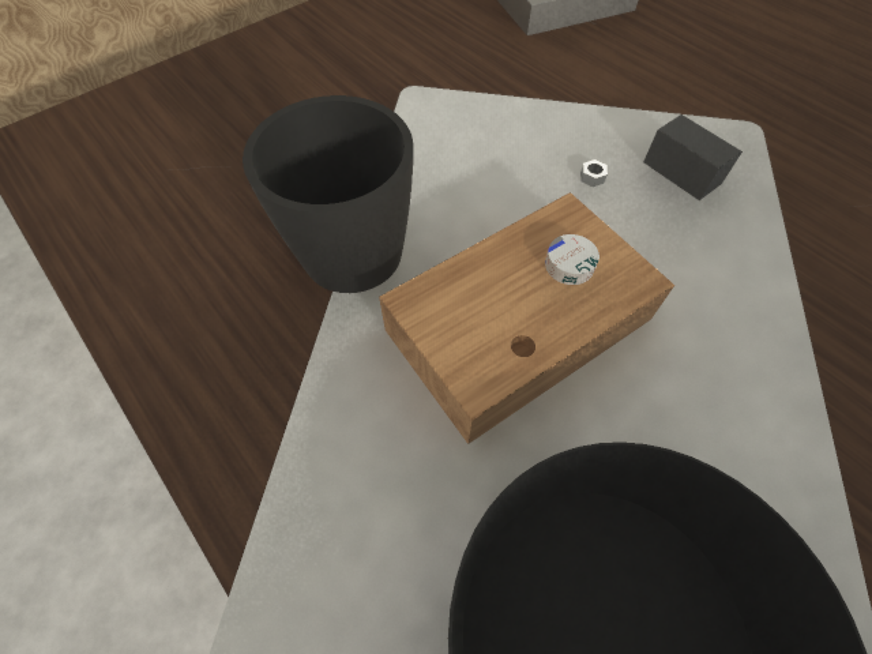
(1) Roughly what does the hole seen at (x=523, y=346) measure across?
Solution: Around 1.2cm
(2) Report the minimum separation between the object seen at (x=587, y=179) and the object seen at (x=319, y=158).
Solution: Around 13.3cm
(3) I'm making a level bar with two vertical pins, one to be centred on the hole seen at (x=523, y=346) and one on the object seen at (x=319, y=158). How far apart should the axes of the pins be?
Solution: Around 13.0cm
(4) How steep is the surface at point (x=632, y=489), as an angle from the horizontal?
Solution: Around 78°
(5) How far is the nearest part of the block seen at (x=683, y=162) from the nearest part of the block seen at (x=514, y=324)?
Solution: Around 9.4cm
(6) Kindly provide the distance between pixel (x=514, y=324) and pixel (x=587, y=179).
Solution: Around 15.4cm
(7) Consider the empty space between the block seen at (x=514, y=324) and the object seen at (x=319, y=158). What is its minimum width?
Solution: Around 2.3cm
